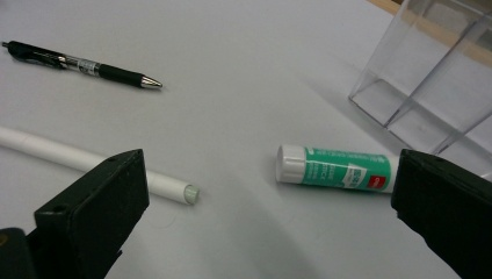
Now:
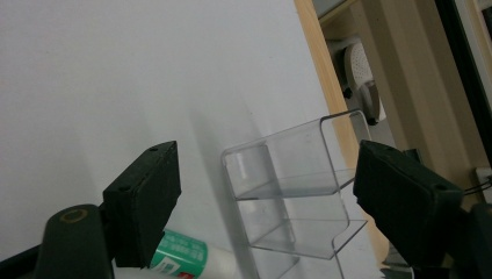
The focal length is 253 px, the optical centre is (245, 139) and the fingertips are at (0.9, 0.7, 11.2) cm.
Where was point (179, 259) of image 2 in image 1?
[362, 164]
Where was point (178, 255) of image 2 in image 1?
[358, 161]
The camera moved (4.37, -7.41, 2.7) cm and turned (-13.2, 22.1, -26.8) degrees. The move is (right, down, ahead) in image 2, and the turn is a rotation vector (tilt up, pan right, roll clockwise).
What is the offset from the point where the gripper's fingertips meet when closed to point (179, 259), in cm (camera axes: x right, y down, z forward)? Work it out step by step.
Match in image 1: (362, 164)
Lens distortion: small
With the camera's turn undone = (362, 164) rotated by (13.2, -22.1, 26.8) degrees = (251, 131)
Shift in y = 131 - 259 = -128 px
Pixels from centre = 131 - 139 = -8 px
Depth = (focal length * move down - pixels from centre * move ahead) / shift = (253 * (-7.41) - (-8) * 2.7) / (-128) = (-1874.73 - (-21.6)) / (-128) = -1853.13 / (-128) = 14.5 cm
Right of the camera = (x - centre x) * depth / focal length = (179 - 245) * 14.5 / 253 = -3.8 cm
Down from the camera = (y - centre y) * depth / focal length = (259 - 139) * 14.5 / 253 = 6.9 cm
Offset = (right, down, depth) - fingertips = (-3.8, 6.9, 14.5) - (0.9, 0.7, 11.2) = (-4.7, 6.2, 3.3) cm
Between the fingers? no
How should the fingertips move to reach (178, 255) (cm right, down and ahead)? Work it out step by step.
Match in image 1: (358, 161)
Lens distortion: small
With the camera's turn undone = (358, 161) rotated by (13.2, -22.1, 26.8) degrees = (249, 127)
Shift in y = 127 - 255 = -128 px
Pixels from centre = 127 - 139 = -12 px
Depth = (focal length * move down - pixels from centre * move ahead) / shift = (253 * (-7.41) - (-12) * 2.7) / (-128) = (-1874.73 - (-32.4)) / (-128) = -1842.33 / (-128) = 14.4 cm
Right of the camera = (x - centre x) * depth / focal length = (178 - 245) * 14.4 / 253 = -3.8 cm
Down from the camera = (y - centre y) * depth / focal length = (255 - 139) * 14.4 / 253 = 6.6 cm
Offset = (right, down, depth) - fingertips = (-3.8, 6.6, 14.4) - (0.9, 0.7, 11.2) = (-4.7, 5.9, 3.2) cm
Between the fingers? no
